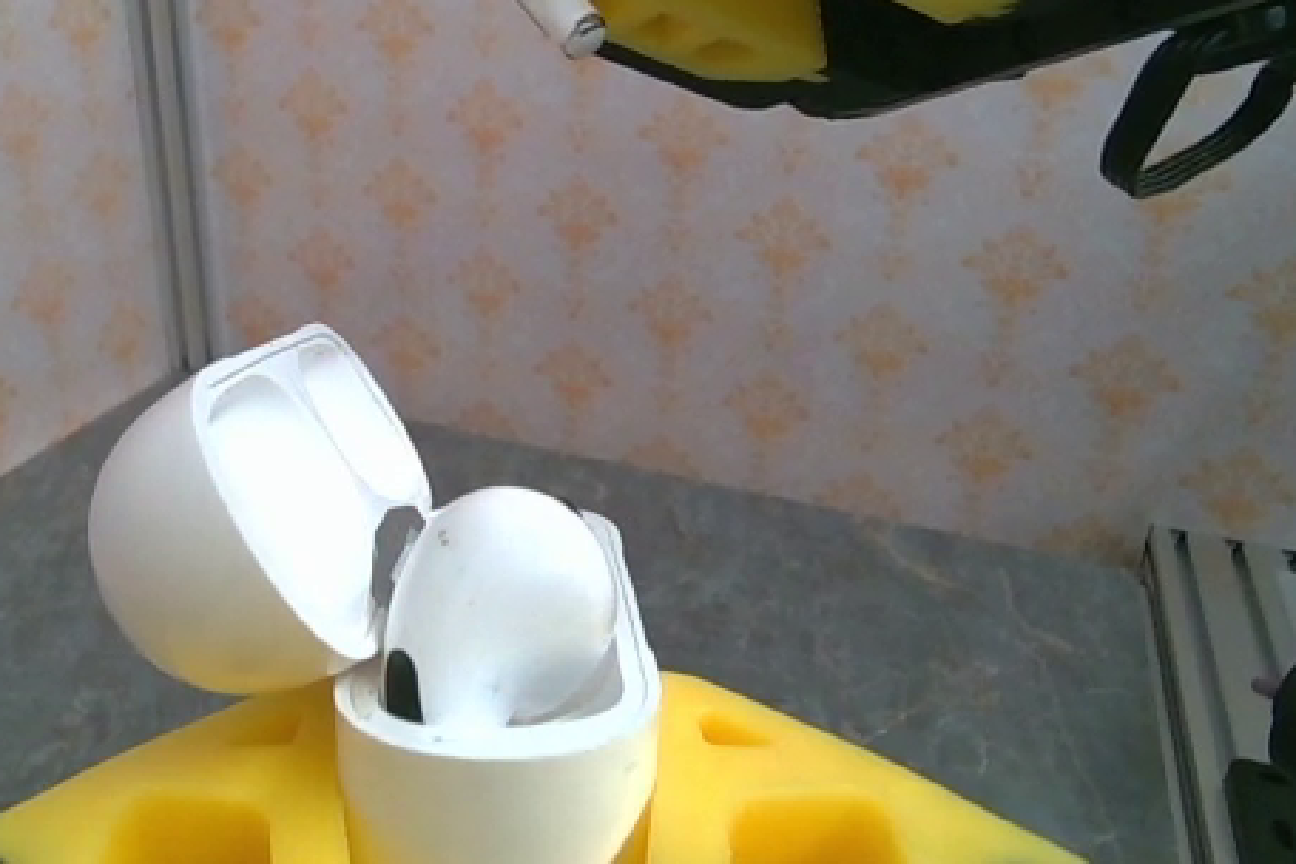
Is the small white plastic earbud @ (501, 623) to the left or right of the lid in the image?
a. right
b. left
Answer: a.
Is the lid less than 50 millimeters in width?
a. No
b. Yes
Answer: b.
